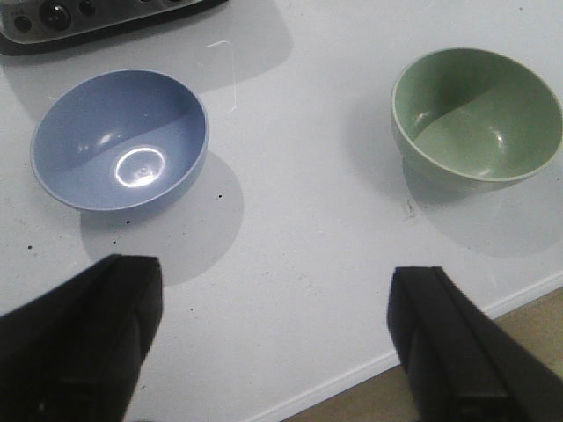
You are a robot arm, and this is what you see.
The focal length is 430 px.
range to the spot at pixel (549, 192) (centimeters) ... 37
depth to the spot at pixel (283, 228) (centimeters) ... 36
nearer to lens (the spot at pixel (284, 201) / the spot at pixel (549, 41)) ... spot at pixel (284, 201)
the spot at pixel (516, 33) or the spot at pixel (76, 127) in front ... spot at pixel (76, 127)
